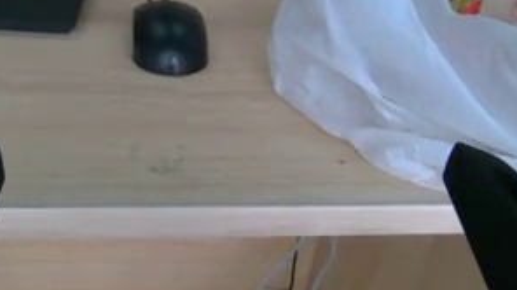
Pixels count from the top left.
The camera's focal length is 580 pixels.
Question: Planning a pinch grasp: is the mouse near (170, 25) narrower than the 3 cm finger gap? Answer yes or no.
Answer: No.

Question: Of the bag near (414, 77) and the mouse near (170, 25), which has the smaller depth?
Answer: The bag is closer.

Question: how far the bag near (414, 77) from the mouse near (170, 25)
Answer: It comes to 162 mm.

